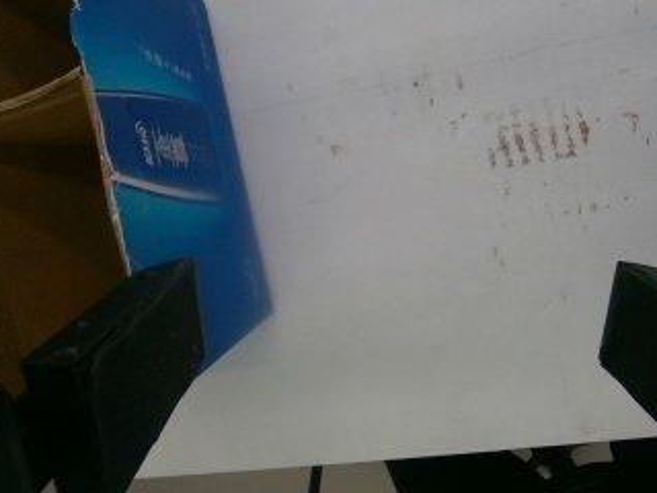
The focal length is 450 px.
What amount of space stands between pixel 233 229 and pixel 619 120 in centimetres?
28.3

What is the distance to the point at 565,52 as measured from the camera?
11.88 inches

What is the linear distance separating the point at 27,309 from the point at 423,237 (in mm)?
257

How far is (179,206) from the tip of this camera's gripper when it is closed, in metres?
0.17

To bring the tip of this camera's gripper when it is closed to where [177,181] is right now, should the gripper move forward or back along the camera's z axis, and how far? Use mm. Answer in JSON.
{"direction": "forward", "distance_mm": 142}

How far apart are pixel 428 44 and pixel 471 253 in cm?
15.7

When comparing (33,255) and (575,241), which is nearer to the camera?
(33,255)

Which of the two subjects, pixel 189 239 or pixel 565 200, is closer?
pixel 189 239

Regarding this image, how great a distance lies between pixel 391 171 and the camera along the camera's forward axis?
0.34 m

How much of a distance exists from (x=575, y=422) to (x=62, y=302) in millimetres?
376

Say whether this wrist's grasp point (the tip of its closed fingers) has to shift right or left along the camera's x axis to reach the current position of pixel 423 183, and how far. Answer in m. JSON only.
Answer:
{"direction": "right", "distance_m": 0.055}

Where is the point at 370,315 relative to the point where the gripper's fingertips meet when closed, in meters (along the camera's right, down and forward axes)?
(0.017, 0.047, 0.241)

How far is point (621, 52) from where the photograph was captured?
0.29 meters

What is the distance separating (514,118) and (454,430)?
24.8cm

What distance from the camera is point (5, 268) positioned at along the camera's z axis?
249 mm

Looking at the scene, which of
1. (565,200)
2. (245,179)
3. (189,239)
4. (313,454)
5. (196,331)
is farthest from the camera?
(313,454)

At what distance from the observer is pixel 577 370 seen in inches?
13.05

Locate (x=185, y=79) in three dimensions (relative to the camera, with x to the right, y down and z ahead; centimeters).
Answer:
(-8.9, -10.5, 28.5)

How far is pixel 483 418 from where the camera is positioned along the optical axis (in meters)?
0.35

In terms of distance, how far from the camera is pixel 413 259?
341 mm

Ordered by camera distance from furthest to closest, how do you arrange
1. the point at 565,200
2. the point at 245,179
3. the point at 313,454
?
1. the point at 313,454
2. the point at 245,179
3. the point at 565,200

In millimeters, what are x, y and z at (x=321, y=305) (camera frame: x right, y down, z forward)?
(-5, 47, 359)

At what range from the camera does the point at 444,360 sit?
34.9cm

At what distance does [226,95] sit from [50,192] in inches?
5.51

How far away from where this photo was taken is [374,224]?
0.34 m

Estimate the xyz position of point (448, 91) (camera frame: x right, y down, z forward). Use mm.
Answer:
(88, -113, 320)
